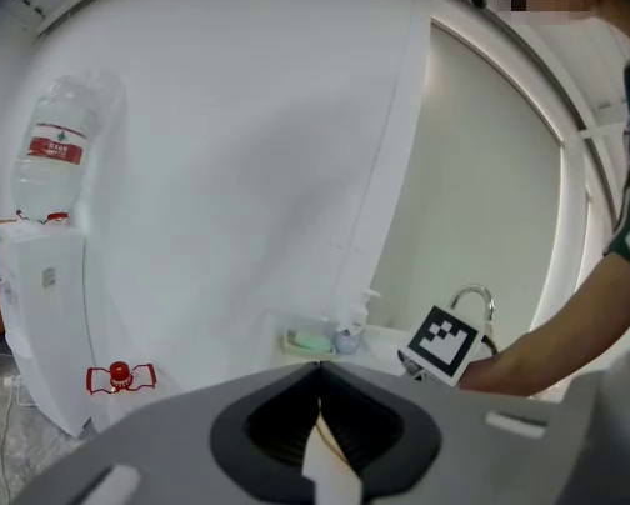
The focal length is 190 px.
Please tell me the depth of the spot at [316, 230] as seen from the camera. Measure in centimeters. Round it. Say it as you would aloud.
forty-eight centimetres
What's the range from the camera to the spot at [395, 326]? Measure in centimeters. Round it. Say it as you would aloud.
seventy centimetres
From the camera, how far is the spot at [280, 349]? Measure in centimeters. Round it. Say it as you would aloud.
thirty-five centimetres
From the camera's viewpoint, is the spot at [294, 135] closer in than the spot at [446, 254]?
yes
